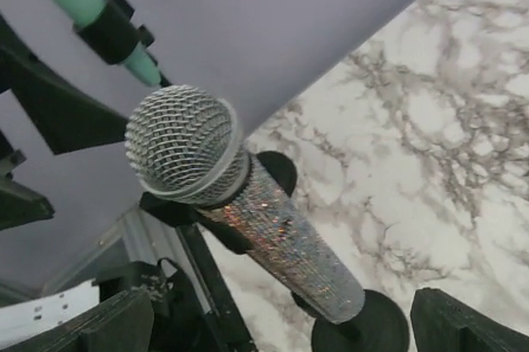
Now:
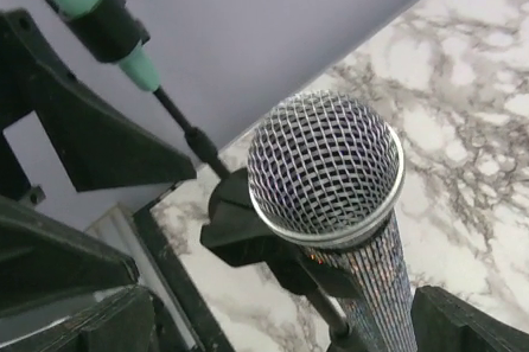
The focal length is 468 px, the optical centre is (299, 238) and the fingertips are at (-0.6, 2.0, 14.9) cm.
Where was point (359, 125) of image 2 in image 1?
[188, 110]
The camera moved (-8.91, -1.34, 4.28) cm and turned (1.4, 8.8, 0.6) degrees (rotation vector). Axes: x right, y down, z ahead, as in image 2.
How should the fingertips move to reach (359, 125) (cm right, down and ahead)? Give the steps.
Same point in image 1: (188, 110)
Lens distortion: small
With the camera's turn undone = (188, 110) rotated by (-1.4, -8.8, -0.6) degrees = (108, 118)
Shift in x = 108 - 359 = -251 px
Pixels from centre = 108 - 299 = -191 px
Depth = (focal length * move right - pixels from centre * move ahead) / shift = (468 * (-8.91) - (-191) * 4.28) / (-251) = (-4169.88 - (-817.48)) / (-251) = -3352.4 / (-251) = 13.4 cm
Right of the camera = (x - centre x) * depth / focal length = (359 - 299) * 13.4 / 468 = 1.7 cm
Down from the camera = (y - centre y) * depth / focal length = (125 - 238) * 13.4 / 468 = -3.2 cm
From the fingertips = (right, down, depth) - fingertips = (1.7, -3.2, 13.4) - (-0.6, 2.0, 14.9) = (2.3, -5.2, -1.5) cm
Would the fingertips close on that exact spot? no
